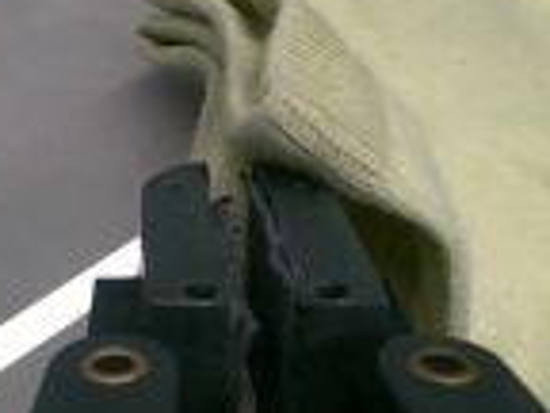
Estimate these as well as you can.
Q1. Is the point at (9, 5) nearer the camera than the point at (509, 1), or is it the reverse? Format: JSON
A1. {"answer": "point at (9, 5)"}

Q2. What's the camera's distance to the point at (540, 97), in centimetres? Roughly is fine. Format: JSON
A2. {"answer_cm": 17}

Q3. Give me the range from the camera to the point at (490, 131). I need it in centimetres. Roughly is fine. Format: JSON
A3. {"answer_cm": 15}

